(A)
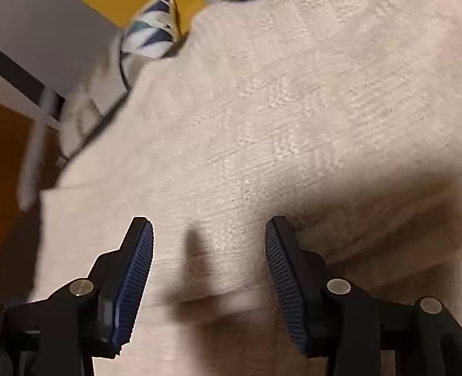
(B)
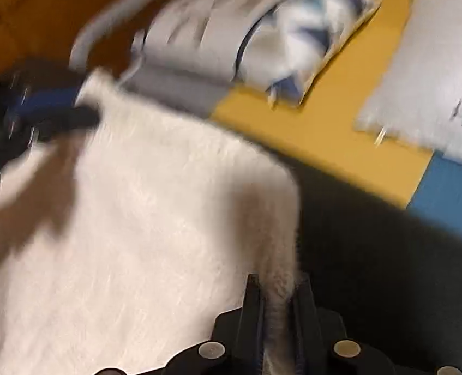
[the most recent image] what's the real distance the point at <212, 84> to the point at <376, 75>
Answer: 30.6 centimeters
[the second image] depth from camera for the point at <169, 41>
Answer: 65.2 centimeters
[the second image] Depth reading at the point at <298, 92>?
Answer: 50.3 centimeters
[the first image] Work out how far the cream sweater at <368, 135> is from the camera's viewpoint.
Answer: 11.7 centimeters
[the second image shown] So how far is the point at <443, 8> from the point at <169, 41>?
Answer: 52.4 centimeters
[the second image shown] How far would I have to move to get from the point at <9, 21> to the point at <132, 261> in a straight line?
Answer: 119.9 centimeters
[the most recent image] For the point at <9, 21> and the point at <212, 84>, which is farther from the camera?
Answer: the point at <9, 21>
